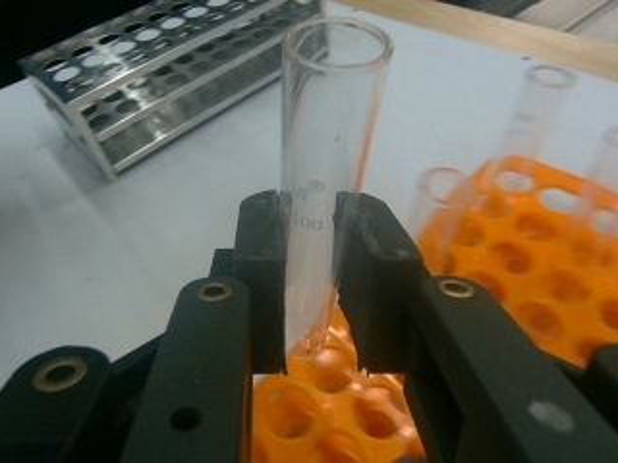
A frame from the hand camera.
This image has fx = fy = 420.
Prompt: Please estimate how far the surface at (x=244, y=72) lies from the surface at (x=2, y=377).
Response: 28.7 centimetres.

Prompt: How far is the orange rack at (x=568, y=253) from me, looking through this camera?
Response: 18.5 centimetres.

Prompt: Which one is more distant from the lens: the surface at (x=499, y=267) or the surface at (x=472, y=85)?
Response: The surface at (x=472, y=85).

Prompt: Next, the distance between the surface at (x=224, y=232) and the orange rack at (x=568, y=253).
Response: 19.0 centimetres.

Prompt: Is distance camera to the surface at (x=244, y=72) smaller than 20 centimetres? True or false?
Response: False.

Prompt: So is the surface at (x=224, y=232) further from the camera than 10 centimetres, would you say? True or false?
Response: True.

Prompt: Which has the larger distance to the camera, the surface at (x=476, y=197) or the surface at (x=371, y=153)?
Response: The surface at (x=371, y=153).

